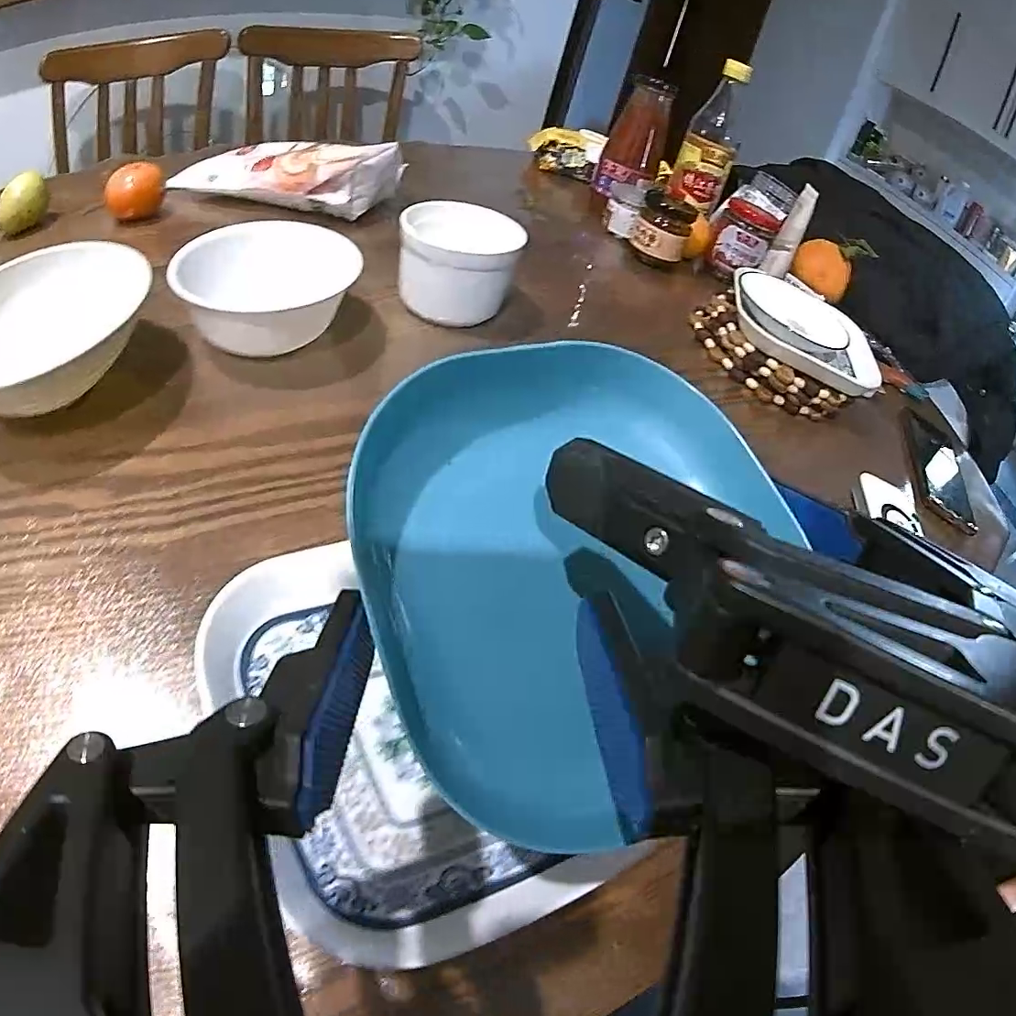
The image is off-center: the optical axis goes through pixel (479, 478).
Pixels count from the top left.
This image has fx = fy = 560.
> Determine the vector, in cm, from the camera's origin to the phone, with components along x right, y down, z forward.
(42.4, 1.0, 39.4)
